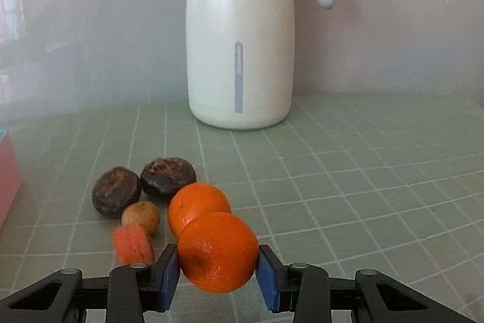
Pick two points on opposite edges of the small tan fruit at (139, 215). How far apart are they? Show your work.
Physical size ≈ 2.6 cm
Edge pixels: (125, 208), (159, 224)
Size in pixels = sqrt((159 - 125)^2 + (224 - 208)^2) = 38 px
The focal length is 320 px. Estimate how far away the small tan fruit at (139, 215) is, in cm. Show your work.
Distance = focal length * physical size / size in pixels = 320 * 2.6 / 38 = 21.9 cm
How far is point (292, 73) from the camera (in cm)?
35.5
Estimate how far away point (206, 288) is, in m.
0.126
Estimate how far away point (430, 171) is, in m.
0.281
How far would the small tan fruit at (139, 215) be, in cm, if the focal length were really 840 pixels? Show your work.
Distance = focal length * physical size / size in pixels = 840 * 2.6 / 38 = 57.5 cm
